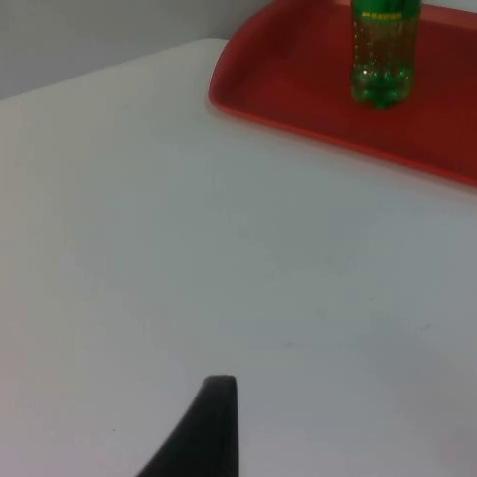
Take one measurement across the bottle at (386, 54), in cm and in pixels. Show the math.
Physical span ≈ 5.8 cm
Opposite edges: (353, 54), (414, 54)
Apparent span = 414 - 353 = 61 px
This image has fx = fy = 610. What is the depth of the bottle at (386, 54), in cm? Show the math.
Depth = focal length × physical span / apparent span = 610 × 5.8 / 61 = 58.0 cm
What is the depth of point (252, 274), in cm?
50.4
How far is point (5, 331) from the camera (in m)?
0.495
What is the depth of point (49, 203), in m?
0.588
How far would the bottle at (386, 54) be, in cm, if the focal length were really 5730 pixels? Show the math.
Depth = focal length × physical span / apparent span = 5730 × 5.8 / 61 = 544.8 cm
